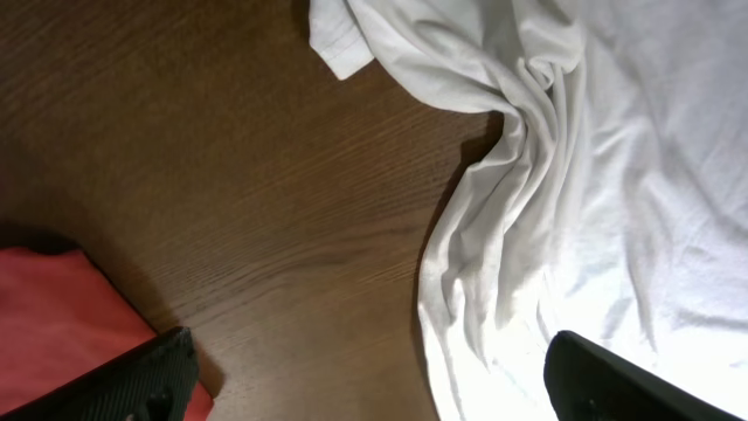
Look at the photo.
**The distance from the gripper fingertips to the cloth at (588, 241) is what in cm? Answer in JSON.**
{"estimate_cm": 20.8}

